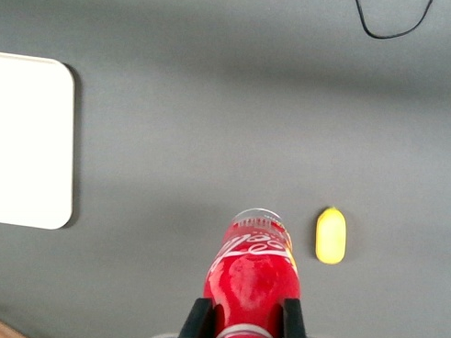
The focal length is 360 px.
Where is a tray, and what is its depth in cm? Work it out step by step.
Location: (17, 141)
Endpoints: (21, 55), (21, 225)
Span in the image = 225 - 55 = 170 px
Real span ~ 27.2 cm
Distance = focal length * real span / span in the image = 360 * 27.2 / 170 = 57.6 cm
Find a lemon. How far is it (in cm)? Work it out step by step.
Location: (330, 236)
Endpoints: (331, 207), (331, 264)
Span in the image = 264 - 207 = 57 px
Real span ~ 8.7 cm
Distance = focal length * real span / span in the image = 360 * 8.7 / 57 = 54.9 cm
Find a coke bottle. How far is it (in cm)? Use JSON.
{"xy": [250, 280], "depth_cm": 15.1}
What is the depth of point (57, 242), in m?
0.595
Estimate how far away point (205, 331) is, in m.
0.130
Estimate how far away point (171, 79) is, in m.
0.534
